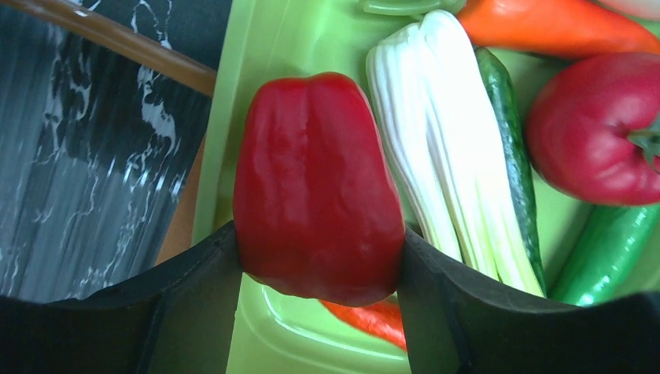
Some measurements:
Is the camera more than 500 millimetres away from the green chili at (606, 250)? no
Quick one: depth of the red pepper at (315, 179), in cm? 12.2
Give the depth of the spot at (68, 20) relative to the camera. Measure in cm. 15.0
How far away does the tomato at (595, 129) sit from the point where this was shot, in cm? 16.4
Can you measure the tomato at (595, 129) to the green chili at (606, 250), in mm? 98
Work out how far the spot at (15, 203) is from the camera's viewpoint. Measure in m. 0.214
